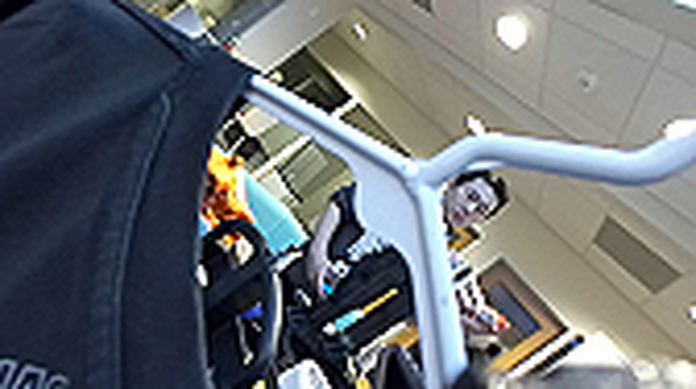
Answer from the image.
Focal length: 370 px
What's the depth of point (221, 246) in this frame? 994 millimetres.
